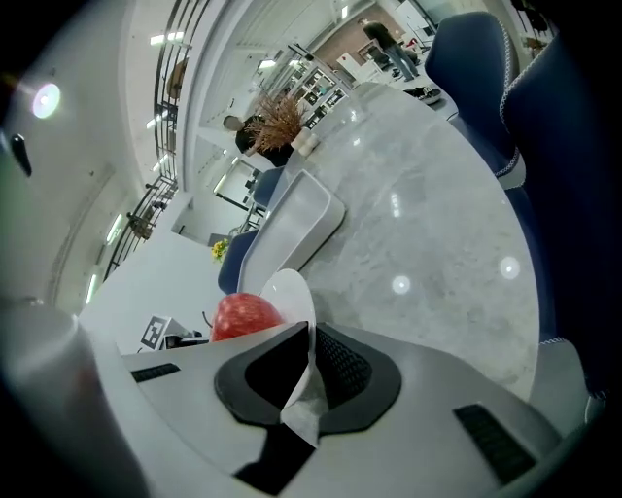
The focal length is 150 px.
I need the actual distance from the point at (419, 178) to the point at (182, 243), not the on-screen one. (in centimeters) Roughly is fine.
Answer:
Approximately 329 centimeters.
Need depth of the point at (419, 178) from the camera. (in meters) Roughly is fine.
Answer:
Estimated at 0.13 meters.
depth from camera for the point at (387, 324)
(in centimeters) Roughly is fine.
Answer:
11 centimeters or so.
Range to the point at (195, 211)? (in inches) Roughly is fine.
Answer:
155 inches.
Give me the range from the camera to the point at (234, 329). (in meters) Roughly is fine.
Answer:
It's about 0.12 meters away.
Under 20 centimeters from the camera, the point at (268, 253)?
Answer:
no
